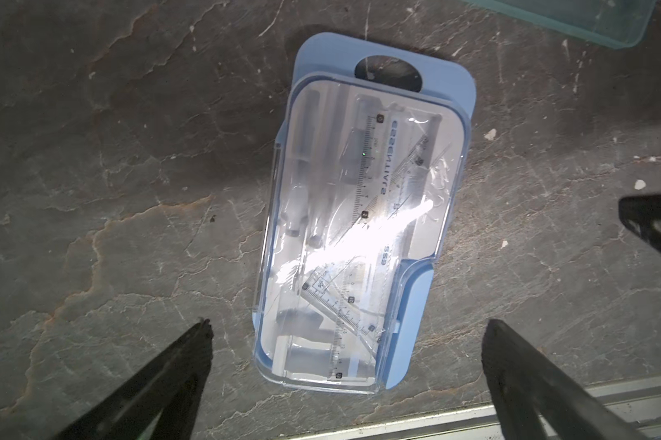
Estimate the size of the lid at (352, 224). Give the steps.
Actual span ≈ 18.0 cm
Edge pixels: (314, 388), (385, 86)
Apparent span = √((385 - 314)² + (388 - 86)²) = 310 px
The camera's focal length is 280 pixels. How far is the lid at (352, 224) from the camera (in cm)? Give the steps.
Distance = focal length · actual span / apparent span = 280 · 18.0 / 310 = 16.3 cm
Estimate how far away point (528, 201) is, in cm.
18.7
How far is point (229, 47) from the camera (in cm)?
15.8
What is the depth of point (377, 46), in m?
0.148
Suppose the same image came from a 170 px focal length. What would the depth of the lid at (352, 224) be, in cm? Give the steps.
Distance = focal length · actual span / apparent span = 170 · 18.0 / 310 = 9.9 cm
